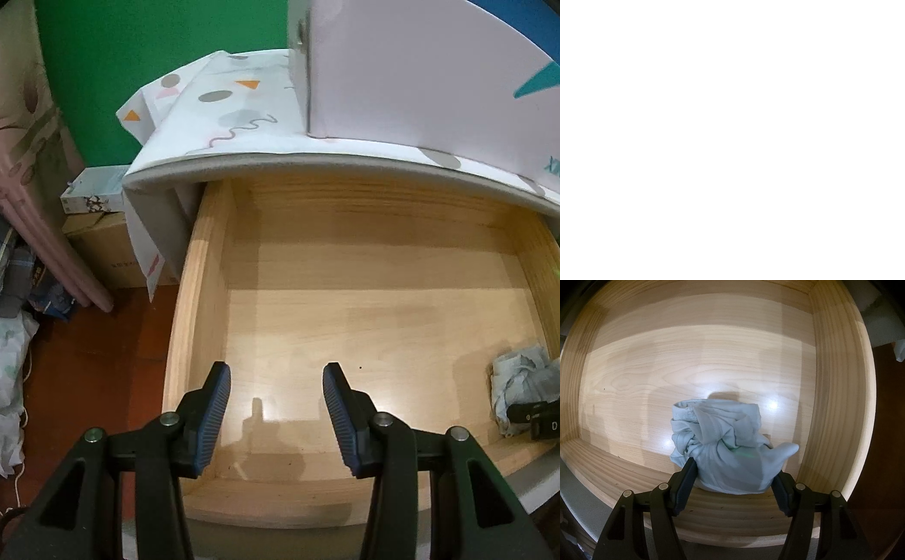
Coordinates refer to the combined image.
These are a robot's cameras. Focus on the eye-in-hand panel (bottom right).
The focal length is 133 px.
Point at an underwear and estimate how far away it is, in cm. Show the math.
Position in the image: (724, 439)
Endpoints: (726, 493), (739, 401)
Apparent size = √((739 − 726)² + (493 − 401)²) = 93 px
Real size ≈ 8.0 cm
Distance = focal length × real size / apparent size = 133 × 8.0 / 93 = 11.4 cm
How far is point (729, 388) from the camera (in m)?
0.147
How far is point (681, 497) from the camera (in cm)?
7.3
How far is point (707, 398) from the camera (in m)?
0.148
